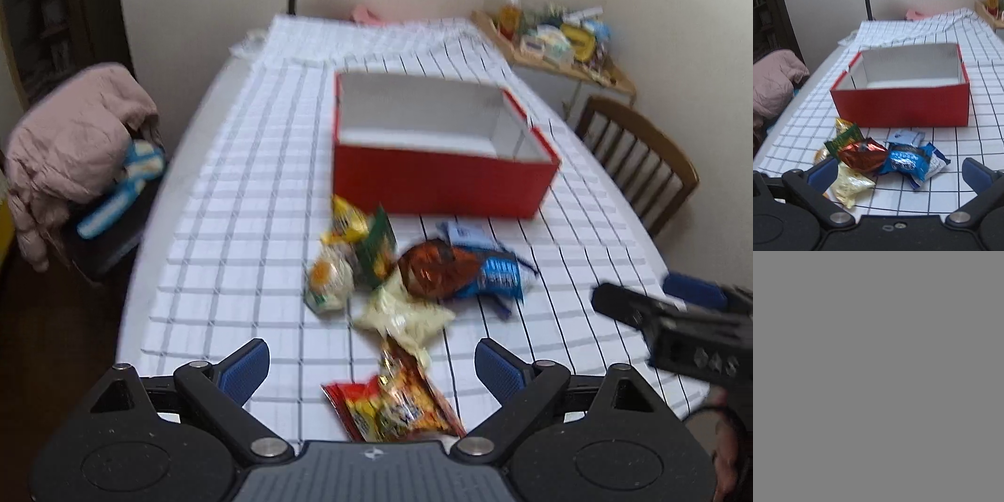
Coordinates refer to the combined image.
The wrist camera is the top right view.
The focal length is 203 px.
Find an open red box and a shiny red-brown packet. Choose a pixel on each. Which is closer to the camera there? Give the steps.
Open red box: at (905, 103), depth ≈ 39.0 cm
Shiny red-brown packet: at (862, 154), depth ≈ 30.9 cm
Comparison: 30.9 < 39.0
Answer: shiny red-brown packet
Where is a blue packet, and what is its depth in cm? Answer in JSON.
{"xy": [911, 160], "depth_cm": 30.7}
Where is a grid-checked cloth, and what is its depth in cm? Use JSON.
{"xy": [1000, 117], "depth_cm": 41.5}
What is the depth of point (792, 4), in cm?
112.6
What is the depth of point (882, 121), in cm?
43.4
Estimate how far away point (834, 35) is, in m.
1.269
